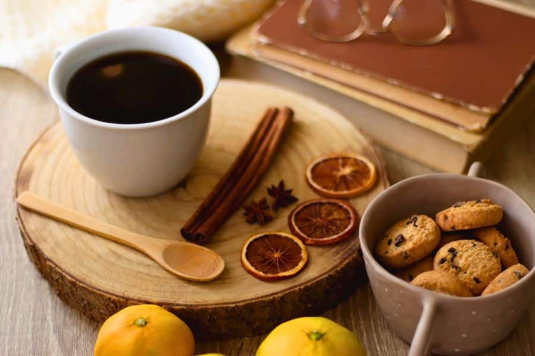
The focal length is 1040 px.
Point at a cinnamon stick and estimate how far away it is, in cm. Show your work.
Position in the image: (247, 178)
Endpoints: (201, 242), (292, 112)
Span in pixels = √((292 − 201)² + (242 − 112)²) = 159 px
Real span ≈ 10.4 cm
Depth = focal length × real span ÷ span in pixels = 1040 × 10.4 ÷ 159 = 68.0 cm
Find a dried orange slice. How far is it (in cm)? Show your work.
Position in the image: (341, 175)
Endpoints: (306, 176), (376, 174)
Span in pixels = √((376 − 306)² + (176 − 174)²) = 70 px
Real span ≈ 4.6 cm
Depth = focal length × real span ÷ span in pixels = 1040 × 4.6 ÷ 70 = 68.3 cm
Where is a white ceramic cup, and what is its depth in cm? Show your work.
Position in the image: (140, 142)
Endpoints: (132, 28), (141, 195)
Span in pixels = √((141 − 132)² + (195 − 28)²) = 167 px
Real span ≈ 10.3 cm
Depth = focal length × real span ÷ span in pixels = 1040 × 10.3 ÷ 167 = 64.1 cm
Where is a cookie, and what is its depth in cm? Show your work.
Position in the image: (469, 215)
Endpoints: (436, 221), (502, 210)
Span in pixels = √((502 − 436)² + (221 − 210)²) = 67 px
Real span ≈ 3.8 cm
Depth = focal length × real span ÷ span in pixels = 1040 × 3.8 ÷ 67 = 59.0 cm
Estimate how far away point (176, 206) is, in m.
0.666
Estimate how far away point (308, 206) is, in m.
0.657
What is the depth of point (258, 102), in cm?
74.6
